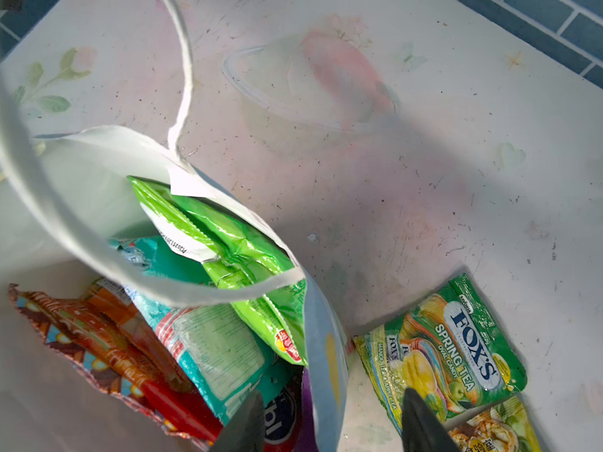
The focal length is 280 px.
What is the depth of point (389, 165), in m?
0.392
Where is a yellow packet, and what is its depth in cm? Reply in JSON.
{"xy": [497, 441], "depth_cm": 30.6}
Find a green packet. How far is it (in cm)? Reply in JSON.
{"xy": [442, 351], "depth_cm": 31.8}
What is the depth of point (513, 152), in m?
0.389
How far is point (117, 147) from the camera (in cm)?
14.4
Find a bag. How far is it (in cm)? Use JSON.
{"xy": [78, 179], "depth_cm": 15.3}
